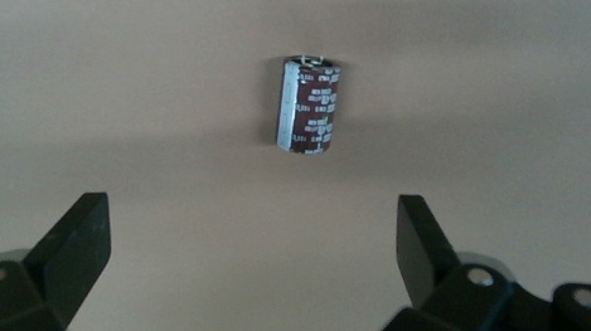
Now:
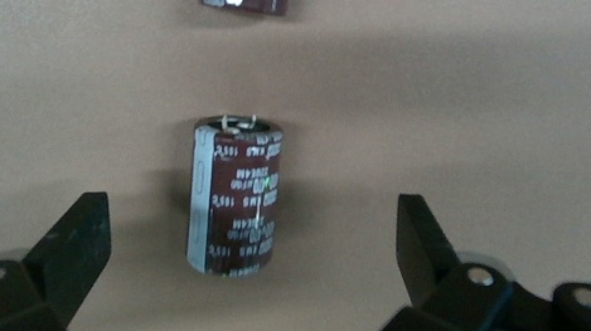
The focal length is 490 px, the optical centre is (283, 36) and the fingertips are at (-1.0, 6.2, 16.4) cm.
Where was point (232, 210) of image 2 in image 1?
[308, 114]
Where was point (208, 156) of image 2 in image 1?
[295, 80]
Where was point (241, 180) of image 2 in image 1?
[314, 96]
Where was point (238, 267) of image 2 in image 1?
[310, 149]
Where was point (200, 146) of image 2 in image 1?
[289, 74]
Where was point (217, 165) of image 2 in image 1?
[300, 86]
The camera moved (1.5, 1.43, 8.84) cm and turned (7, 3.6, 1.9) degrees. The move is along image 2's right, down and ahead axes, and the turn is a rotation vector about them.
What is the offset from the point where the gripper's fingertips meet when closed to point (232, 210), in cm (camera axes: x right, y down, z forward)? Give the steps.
Same point in image 1: (308, 114)
Lens distortion: small
Without the rotation = (308, 114) rotated by (-7, -3.6, -1.9) degrees = (281, 176)
Disparity in x = 281 - 232 = 49 px
Pixels from centre = 281 - 283 = -2 px
Depth = (focal length · move right - pixels from centre · move ahead) / disparity = (490 · 1.5 - (-2) · 8.84) / 49 = (735 - (-17.68)) / 49 = 752.68 / 49 = 15.4 cm
Right of the camera = (x - centre x) · depth / focal length = (232 - 283) · 15.4 / 490 = -1.6 cm
Down from the camera = (y - centre y) · depth / focal length = (210 - 36) · 15.4 / 490 = 5.5 cm
From the fingertips = (right, down, depth) - fingertips = (-1.6, 5.5, 15.4) - (-1.0, 6.2, 16.4) = (-0.6, -0.7, -1.0) cm
Is that point where the fingertips would close? yes
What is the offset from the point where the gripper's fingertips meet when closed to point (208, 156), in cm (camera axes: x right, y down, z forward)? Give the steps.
Same point in image 1: (295, 80)
Lens distortion: small
Without the rotation = (295, 80) rotated by (-7, -3.6, -1.9) degrees = (267, 141)
Disparity in x = 267 - 208 = 59 px
Pixels from centre = 267 - 283 = -16 px
Depth = (focal length · move right - pixels from centre · move ahead) / disparity = (490 · 1.5 - (-16) · 8.84) / 59 = (735 - (-141.44)) / 59 = 876.44 / 59 = 14.9 cm
Right of the camera = (x - centre x) · depth / focal length = (208 - 283) · 14.9 / 490 = -2.3 cm
Down from the camera = (y - centre y) · depth / focal length = (156 - 36) · 14.9 / 490 = 3.6 cm
From the fingertips = (right, down, depth) - fingertips = (-2.3, 3.6, 14.9) - (-1.0, 6.2, 16.4) = (-1.3, -2.6, -1.5) cm
Is that point where the fingertips would close? no
